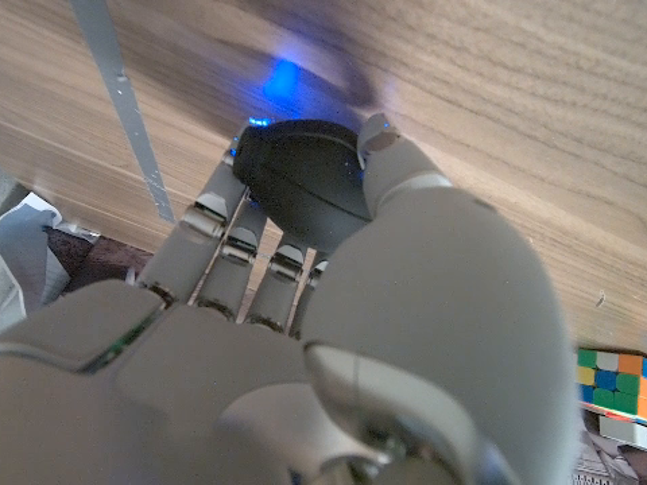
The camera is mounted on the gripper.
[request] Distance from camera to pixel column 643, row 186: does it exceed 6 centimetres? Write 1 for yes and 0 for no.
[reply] 1
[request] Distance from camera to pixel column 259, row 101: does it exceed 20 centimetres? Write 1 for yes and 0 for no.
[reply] 0
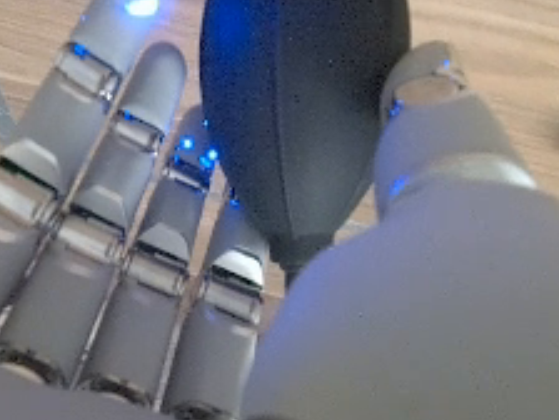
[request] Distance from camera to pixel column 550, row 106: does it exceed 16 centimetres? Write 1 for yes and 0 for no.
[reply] 1
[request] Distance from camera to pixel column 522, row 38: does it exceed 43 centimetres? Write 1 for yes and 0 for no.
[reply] 0
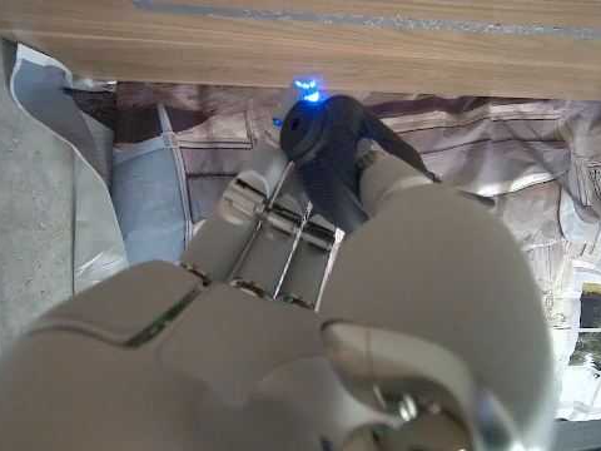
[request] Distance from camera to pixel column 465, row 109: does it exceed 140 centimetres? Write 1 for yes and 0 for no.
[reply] 0
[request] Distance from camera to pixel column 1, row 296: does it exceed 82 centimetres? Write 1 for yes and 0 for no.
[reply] 0
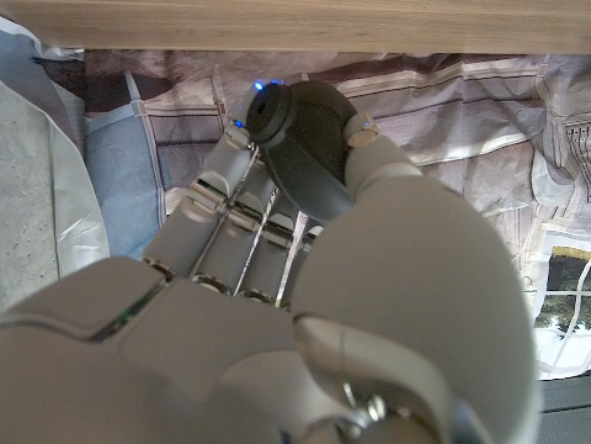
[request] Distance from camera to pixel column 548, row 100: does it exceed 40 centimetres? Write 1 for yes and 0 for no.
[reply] 1
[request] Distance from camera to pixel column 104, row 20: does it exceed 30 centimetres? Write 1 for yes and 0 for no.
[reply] 1
